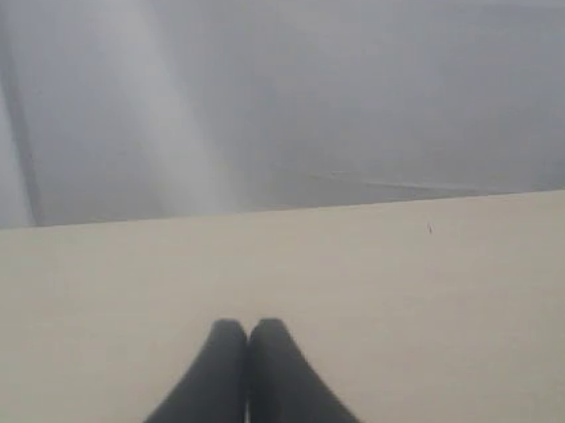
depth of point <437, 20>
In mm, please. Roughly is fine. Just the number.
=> 856
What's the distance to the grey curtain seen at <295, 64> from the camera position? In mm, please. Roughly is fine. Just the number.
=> 864
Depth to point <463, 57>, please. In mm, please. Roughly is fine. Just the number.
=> 881
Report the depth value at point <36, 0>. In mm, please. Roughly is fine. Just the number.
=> 782
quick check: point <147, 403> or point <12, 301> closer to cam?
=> point <147, 403>
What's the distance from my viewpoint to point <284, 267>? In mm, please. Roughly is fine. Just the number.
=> 607
